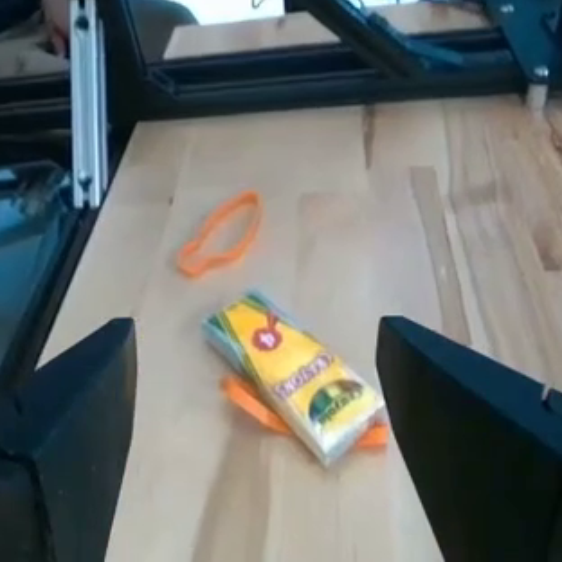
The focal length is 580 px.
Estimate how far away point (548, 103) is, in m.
0.42
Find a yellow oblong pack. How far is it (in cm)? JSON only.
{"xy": [296, 375], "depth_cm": 27.0}
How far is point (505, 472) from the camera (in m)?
0.07
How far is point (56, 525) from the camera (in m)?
0.06
